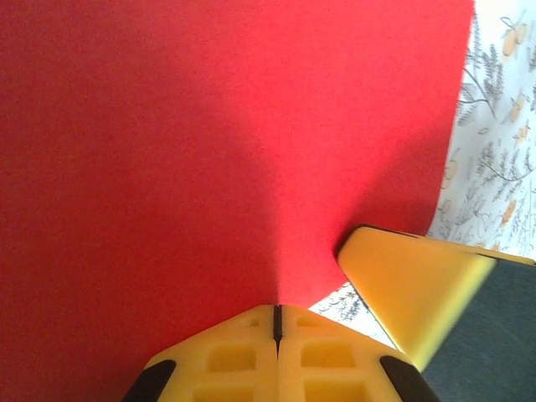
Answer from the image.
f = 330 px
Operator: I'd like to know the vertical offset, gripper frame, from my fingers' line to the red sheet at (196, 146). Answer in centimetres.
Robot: 5.3 cm up
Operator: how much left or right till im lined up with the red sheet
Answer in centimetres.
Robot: 1.6 cm to the left
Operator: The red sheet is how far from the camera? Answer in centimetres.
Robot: 6.4 cm
